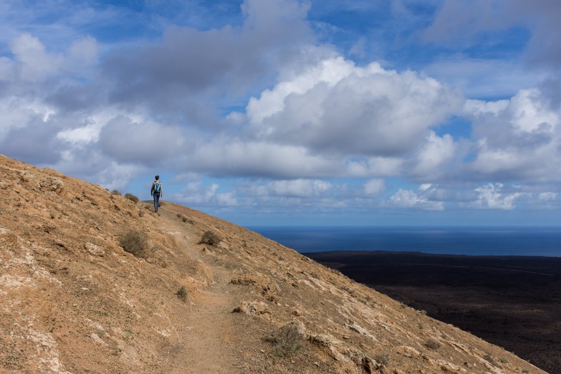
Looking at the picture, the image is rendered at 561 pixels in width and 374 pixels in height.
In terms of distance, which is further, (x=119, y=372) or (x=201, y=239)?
(x=201, y=239)

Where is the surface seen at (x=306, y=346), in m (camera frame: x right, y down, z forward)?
(0.76, 4.61, 9.95)

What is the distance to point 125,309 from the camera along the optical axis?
31.3 ft

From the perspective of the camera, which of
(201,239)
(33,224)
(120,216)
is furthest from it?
(201,239)

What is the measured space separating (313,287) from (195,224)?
38.2 feet

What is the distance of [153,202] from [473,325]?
48554mm

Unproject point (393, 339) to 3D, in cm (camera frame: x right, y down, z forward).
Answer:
(549, 739, 1672)

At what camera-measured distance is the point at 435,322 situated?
28.7 metres

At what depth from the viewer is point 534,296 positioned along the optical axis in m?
73.6

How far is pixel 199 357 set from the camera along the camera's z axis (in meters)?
8.91

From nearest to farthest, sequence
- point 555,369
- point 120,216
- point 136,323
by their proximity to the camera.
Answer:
point 136,323 → point 120,216 → point 555,369

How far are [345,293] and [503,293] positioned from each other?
2809 inches

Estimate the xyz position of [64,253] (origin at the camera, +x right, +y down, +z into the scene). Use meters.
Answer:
(-6.83, 2.10, 10.89)

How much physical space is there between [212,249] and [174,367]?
1374 cm

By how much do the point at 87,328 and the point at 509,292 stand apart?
3648 inches

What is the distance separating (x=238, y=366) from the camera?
28.4 ft

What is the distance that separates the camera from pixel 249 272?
60.1ft

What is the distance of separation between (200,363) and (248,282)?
7.38 metres

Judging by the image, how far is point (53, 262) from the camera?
32.4 feet

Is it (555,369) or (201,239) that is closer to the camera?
(201,239)

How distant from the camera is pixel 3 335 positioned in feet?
21.1

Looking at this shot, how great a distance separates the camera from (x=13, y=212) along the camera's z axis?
38.5 ft

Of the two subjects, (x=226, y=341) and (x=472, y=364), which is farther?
(x=472, y=364)
